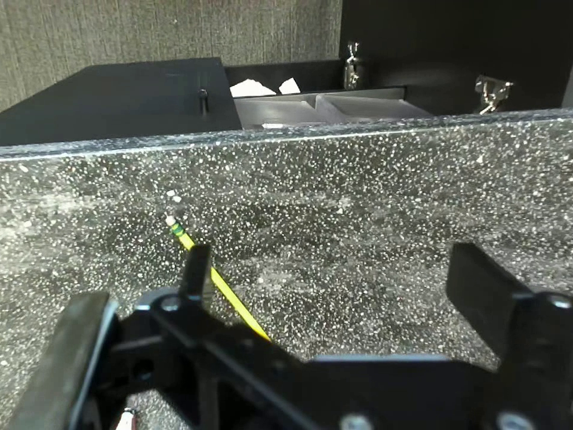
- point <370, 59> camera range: 0.910 m.
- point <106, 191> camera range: 0.353 m.
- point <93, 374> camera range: 0.082 m.
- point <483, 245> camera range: 0.434 m.
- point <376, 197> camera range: 0.393 m.
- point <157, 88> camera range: 0.667 m.
